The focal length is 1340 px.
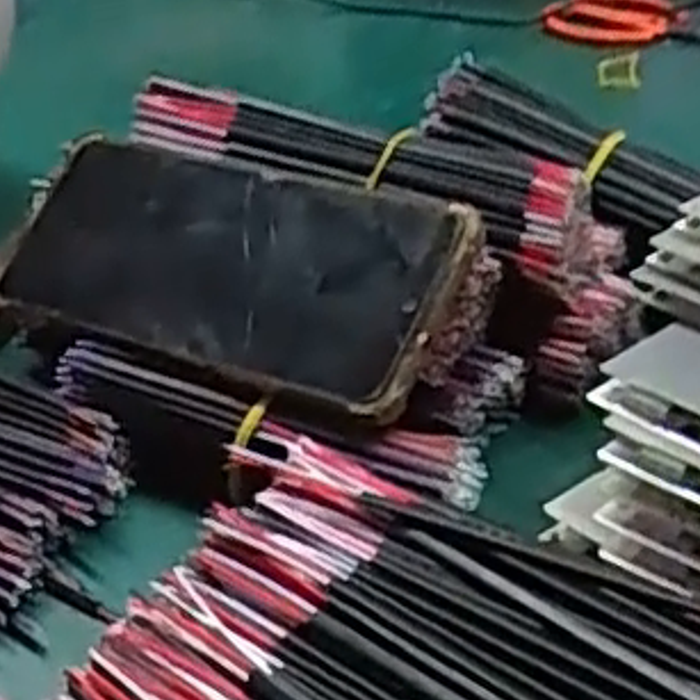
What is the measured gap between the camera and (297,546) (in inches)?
14.25

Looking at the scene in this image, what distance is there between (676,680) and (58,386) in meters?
0.229

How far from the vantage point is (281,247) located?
43.4 centimetres

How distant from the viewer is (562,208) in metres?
0.449

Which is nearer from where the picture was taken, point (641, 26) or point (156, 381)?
point (156, 381)

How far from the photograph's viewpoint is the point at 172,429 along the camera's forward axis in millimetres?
434

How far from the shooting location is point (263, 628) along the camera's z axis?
1.128 ft

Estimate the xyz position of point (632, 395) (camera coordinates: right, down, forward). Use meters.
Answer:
(0.072, 0.012, 0.352)

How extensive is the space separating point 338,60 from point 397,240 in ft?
1.534

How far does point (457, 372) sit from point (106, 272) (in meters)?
0.127

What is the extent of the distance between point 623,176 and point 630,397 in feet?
0.661

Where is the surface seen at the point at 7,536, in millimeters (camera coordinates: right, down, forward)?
(-104, 57, 399)

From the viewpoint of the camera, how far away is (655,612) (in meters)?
0.336

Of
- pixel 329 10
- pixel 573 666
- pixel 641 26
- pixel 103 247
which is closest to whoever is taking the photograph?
pixel 573 666

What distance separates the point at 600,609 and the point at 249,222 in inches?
7.04

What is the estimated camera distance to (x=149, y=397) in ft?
1.430

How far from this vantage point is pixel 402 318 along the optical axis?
16.19 inches

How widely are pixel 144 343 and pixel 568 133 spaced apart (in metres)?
0.254

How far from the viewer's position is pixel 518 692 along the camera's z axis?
0.320 metres

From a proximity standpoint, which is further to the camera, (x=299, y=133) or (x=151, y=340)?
(x=299, y=133)

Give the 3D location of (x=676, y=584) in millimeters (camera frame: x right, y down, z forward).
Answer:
(82, 60, 344)

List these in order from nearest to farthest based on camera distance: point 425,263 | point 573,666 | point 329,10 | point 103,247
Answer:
point 573,666 < point 425,263 < point 103,247 < point 329,10

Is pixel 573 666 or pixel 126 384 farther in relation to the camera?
pixel 126 384
